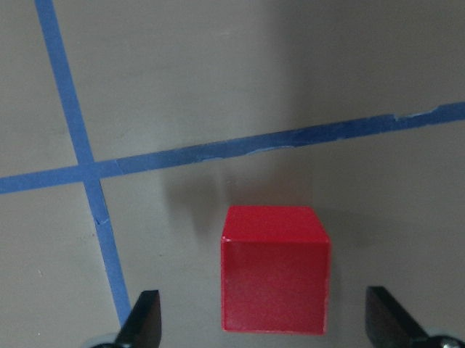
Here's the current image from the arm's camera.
For my lab report, what is the width of the red block?
0.047 metres wide.
From the camera, how far is the red block?
I'd estimate 0.147 metres.
